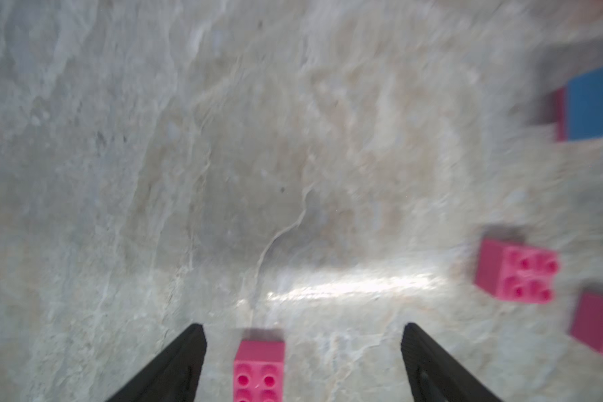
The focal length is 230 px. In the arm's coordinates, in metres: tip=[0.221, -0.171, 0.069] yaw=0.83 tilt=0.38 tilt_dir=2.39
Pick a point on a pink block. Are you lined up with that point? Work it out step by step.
Pink block: at (258, 366)
Where the gripper would land: (304, 274)
Gap right in the picture ~ -0.029 m
Gap up in the picture ~ -0.050 m
Picture right, in the arm's axes = (cos(yaw), sin(yaw)) = (cos(0.83), sin(0.83)) = (0.675, 0.738)
Picture up, in the arm's axes = (-sin(yaw), cos(yaw)) = (-0.738, 0.675)
Move = gap right * picture right + gap up * picture up = -0.029 * (0.675, 0.738) + (-0.050) * (-0.738, 0.675) = (0.017, -0.055) m
Target = tip + move = (0.221, -0.171) + (0.017, -0.055) = (0.238, -0.226) m
Distance to move = sqrt(0.017**2 + (-0.055)**2) = 0.058 m
Lined up (within 0.02 m)? 0.058 >= 0.02, so no
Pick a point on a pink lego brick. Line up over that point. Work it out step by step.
Pink lego brick: at (559, 96)
Where the gripper would land: (304, 274)
Gap right in the picture ~ 0.161 m
Gap up in the picture ~ 0.108 m
Picture right, in the arm's axes = (cos(yaw), sin(yaw)) = (cos(0.83), sin(0.83)) = (0.675, 0.738)
Picture up, in the arm's axes = (-sin(yaw), cos(yaw)) = (-0.738, 0.675)
Move = gap right * picture right + gap up * picture up = 0.161 * (0.675, 0.738) + 0.108 * (-0.738, 0.675) = (0.029, 0.192) m
Target = tip + move = (0.221, -0.171) + (0.029, 0.192) = (0.250, 0.021) m
Distance to move = sqrt(0.029**2 + 0.192**2) = 0.194 m
Lined up already (within 0.02 m)? 0.194 >= 0.02, so no
